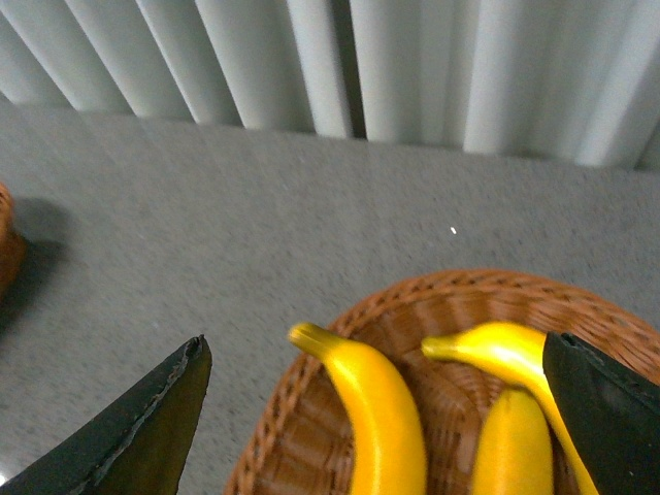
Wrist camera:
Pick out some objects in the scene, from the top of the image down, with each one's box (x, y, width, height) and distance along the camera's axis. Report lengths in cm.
- white curtain: [0, 0, 660, 168]; 37.3 cm
- brown wicker basket: [0, 183, 26, 115]; 43.1 cm
- brown wicker basket: [224, 270, 436, 225]; 24.8 cm
- yellow banana: [422, 322, 176, 173]; 25.3 cm
- yellow banana: [289, 323, 137, 172]; 21.7 cm
- yellow banana: [471, 388, 83, 107]; 22.0 cm

